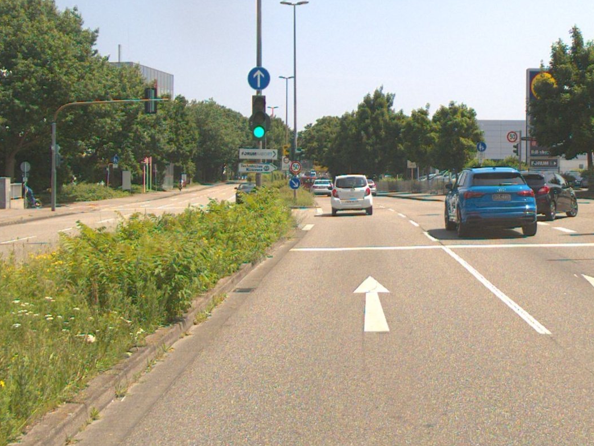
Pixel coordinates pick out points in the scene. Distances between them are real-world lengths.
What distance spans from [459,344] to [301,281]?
17.3ft

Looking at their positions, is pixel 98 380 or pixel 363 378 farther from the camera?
pixel 363 378

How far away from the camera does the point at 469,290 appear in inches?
471

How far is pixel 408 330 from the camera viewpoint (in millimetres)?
8974

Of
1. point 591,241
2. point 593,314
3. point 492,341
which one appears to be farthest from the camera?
point 591,241

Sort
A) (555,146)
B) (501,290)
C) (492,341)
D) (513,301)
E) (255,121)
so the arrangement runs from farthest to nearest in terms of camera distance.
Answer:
(555,146) → (255,121) → (501,290) → (513,301) → (492,341)

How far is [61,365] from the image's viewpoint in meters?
6.37

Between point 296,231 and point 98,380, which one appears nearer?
point 98,380

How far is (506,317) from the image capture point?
31.9ft

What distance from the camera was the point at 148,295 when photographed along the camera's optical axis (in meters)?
8.56

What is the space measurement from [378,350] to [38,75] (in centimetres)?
6400

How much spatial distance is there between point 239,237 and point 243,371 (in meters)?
6.56

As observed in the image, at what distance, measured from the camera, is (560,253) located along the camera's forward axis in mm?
16698

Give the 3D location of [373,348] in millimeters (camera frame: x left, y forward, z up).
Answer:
(-684, 8193, -1058)

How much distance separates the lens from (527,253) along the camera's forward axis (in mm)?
16948

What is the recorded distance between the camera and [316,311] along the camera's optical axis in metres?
10.4

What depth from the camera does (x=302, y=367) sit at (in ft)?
24.5

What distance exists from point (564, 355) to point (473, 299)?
340 cm

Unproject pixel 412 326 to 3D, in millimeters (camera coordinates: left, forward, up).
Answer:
(-1168, 9260, -997)

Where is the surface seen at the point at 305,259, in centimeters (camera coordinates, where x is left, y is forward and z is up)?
(-15, 1688, -63)

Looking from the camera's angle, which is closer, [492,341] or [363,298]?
[492,341]

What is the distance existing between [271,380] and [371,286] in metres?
5.68

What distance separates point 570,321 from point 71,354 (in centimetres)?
517
